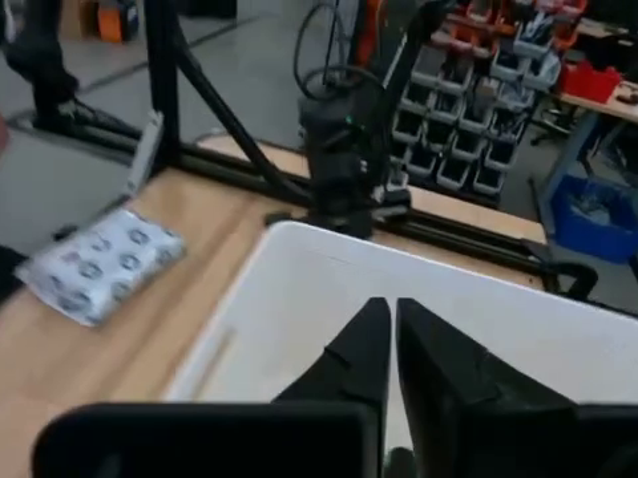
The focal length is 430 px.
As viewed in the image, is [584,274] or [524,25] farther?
[524,25]

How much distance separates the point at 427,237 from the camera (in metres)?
0.76

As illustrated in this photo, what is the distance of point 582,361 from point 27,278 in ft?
2.06

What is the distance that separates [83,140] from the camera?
34.20 inches

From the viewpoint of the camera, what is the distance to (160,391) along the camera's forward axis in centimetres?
49.4

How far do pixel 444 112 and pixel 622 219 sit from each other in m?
1.38

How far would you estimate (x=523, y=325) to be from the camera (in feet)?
1.33

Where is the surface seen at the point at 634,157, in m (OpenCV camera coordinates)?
(1.880, -0.487, 2.422)

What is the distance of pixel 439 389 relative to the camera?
0.213 feet

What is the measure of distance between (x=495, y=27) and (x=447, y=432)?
2435mm

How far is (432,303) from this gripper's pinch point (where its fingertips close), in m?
0.33

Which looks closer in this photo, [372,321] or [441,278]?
[372,321]

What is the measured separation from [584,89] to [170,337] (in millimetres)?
2312

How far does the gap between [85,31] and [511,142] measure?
11.499 ft

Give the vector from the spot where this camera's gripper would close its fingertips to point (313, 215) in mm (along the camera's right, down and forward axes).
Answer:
(-24, -47, 422)

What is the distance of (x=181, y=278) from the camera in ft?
2.07

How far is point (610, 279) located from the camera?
2.35 meters

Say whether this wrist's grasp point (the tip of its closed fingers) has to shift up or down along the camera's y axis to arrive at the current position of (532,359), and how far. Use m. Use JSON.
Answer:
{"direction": "down", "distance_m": 0.103}

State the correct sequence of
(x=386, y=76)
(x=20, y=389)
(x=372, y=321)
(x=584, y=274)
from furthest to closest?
(x=584, y=274) > (x=386, y=76) > (x=20, y=389) > (x=372, y=321)

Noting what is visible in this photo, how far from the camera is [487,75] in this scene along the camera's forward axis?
2.17 metres

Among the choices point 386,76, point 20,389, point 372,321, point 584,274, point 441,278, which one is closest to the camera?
point 372,321

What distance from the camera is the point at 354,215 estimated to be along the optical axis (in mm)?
522

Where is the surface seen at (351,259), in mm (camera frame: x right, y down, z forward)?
(32, 20, 411)

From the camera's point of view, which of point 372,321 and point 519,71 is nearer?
point 372,321

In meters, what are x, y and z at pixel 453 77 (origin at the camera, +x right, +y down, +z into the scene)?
(0.707, -0.843, 2.201)

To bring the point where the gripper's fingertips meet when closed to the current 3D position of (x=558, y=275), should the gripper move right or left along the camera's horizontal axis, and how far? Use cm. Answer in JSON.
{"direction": "right", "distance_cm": 40.7}

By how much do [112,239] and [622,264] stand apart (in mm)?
2842
